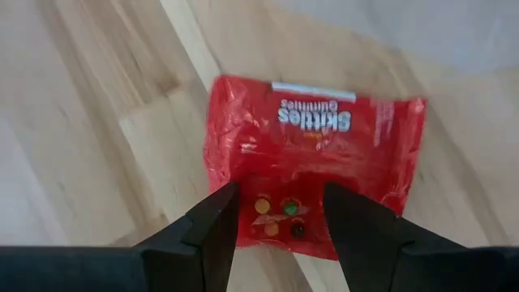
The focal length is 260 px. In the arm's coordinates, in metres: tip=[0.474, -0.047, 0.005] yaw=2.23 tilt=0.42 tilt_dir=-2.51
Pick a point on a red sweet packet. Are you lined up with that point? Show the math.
Red sweet packet: pixel (315, 154)
Going straight down, the gripper lands at: (284, 193)
Gap right in the picture ≈ 0.013 m
Gap up in the picture ≈ 0.017 m
Picture right, in the arm's axes = (cos(yaw), sin(yaw)) = (cos(2.23), sin(2.23)) = (-0.612, 0.790)
Picture up, in the arm's axes = (-sin(yaw), cos(yaw)) = (-0.790, -0.612)
Move = gap right × picture right + gap up × picture up = 0.013 × (-0.612, 0.790) + 0.017 × (-0.790, -0.612) = (-0.021, 0.000) m
New position = tip + move = (0.474, -0.047) + (-0.021, 0.000) = (0.453, -0.047) m
Length of the move = √((-0.021)² + 0.000²) = 0.021 m
Lined up (within 0.02 m)? 0.021 ≥ 0.02, so no
